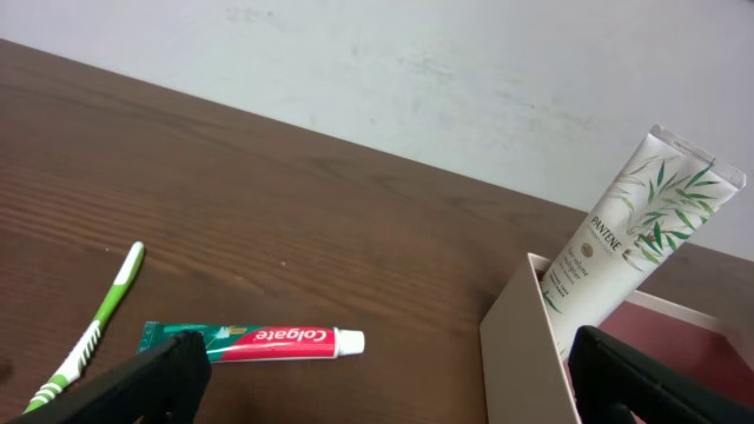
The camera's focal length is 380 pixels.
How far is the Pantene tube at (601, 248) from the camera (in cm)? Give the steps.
Real span ≈ 13.0 cm
Opposite edges: (545, 303), (703, 151)
Apparent span = √((703 − 545)² + (303 − 151)²) = 219 px
Distance from the camera = focal length × real span ÷ apparent span = 380 × 13.0 ÷ 219 = 22.6 cm
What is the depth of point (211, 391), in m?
0.234
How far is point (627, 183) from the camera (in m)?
0.238
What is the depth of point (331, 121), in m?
0.600
